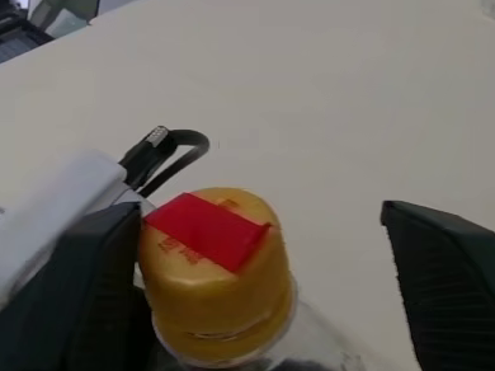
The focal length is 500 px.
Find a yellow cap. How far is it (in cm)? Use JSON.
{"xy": [222, 309], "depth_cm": 8.4}
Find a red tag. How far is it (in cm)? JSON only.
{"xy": [216, 233], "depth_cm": 9.0}
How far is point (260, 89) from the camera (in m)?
0.491
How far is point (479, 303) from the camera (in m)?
0.069
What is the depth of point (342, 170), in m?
0.379
